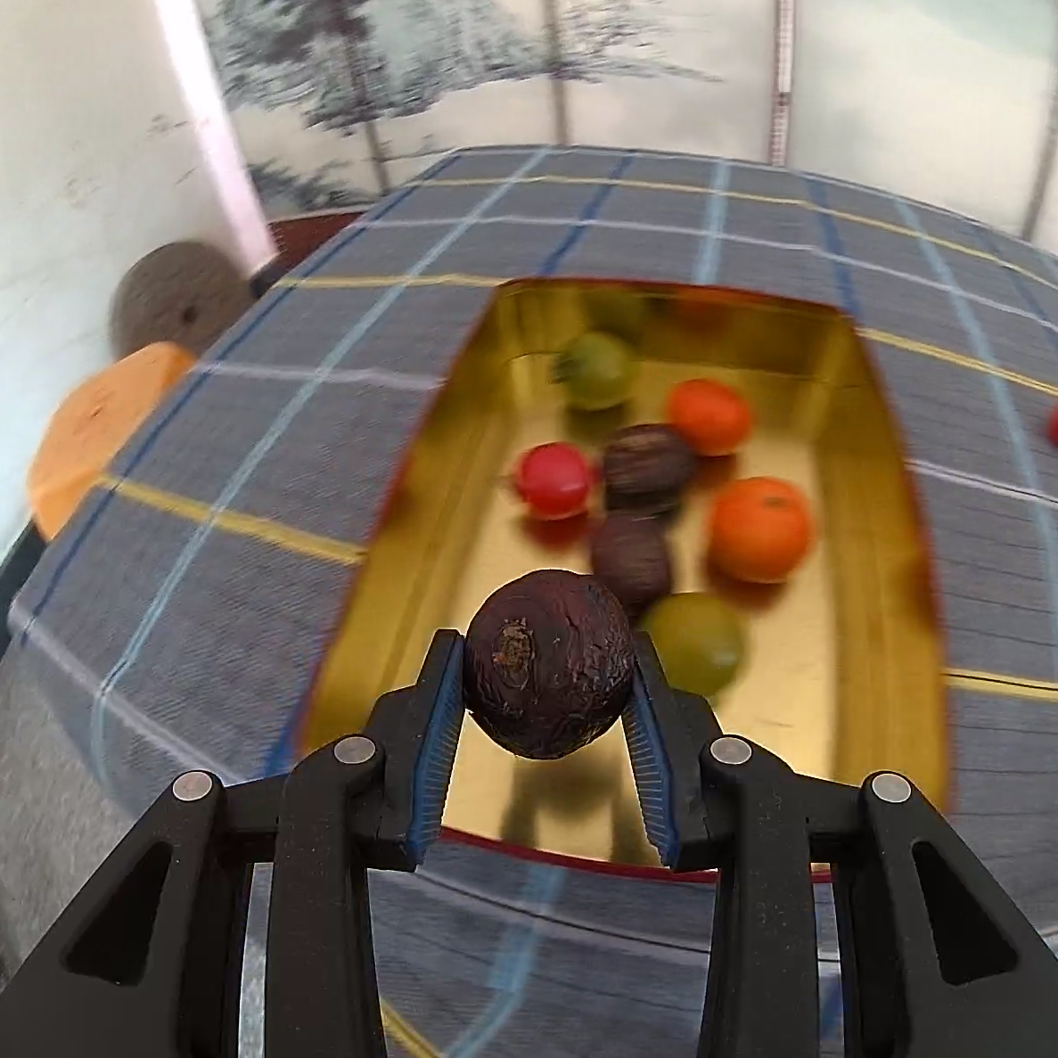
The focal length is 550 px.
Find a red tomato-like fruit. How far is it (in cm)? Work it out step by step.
Position in the image: (553, 476)
Edge pixels: (512, 480), (593, 480)
Size in the image = 593 - 512 = 81 px
Real size ≈ 3.0 cm
Distance = focal length * real size / size in the image = 550 * 3.0 / 81 = 20.4 cm
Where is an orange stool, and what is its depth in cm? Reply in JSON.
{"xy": [108, 408], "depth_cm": 62.2}
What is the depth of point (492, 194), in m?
0.462
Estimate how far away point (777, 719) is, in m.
0.162
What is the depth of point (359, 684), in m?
0.159
